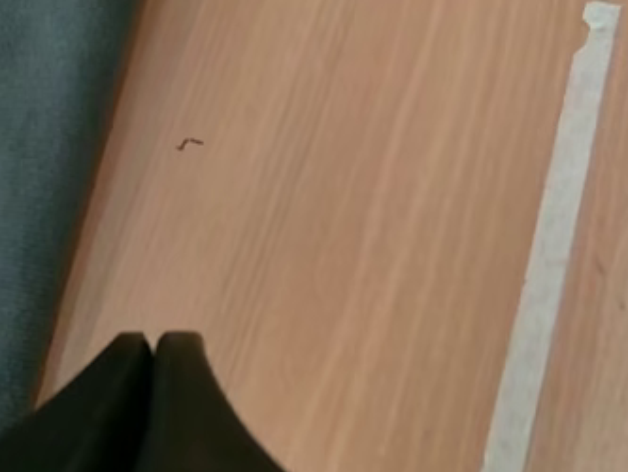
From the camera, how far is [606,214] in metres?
0.248

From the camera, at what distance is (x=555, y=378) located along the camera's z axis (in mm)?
239

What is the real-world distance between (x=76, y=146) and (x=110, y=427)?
193mm

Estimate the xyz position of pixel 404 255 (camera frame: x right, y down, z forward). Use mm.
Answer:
(29, 6, 249)

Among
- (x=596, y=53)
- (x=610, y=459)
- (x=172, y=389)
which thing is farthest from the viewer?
(x=596, y=53)

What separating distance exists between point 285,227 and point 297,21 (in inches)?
3.09

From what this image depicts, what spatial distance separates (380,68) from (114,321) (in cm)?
12.9

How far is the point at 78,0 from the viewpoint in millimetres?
271

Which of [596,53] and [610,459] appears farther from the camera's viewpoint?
[596,53]

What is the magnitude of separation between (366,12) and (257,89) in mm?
50

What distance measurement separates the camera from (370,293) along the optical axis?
0.247 m

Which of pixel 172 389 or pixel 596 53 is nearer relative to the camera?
pixel 172 389

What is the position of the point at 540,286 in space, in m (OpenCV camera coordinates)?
(0.072, 0.016, 0.245)

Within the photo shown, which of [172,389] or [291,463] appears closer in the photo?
[172,389]

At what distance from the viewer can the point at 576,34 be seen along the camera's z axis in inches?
10.28

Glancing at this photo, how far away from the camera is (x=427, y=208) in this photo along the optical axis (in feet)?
0.826

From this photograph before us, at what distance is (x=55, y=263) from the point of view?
0.250 meters

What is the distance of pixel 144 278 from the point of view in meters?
0.252

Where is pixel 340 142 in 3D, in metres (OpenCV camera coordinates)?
(0.009, -0.033, 0.258)

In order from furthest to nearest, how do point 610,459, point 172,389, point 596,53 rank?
point 596,53 > point 610,459 > point 172,389

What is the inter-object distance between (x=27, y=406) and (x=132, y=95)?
0.116 m

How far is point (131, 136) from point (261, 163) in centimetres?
5.0

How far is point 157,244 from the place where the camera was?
25.4cm
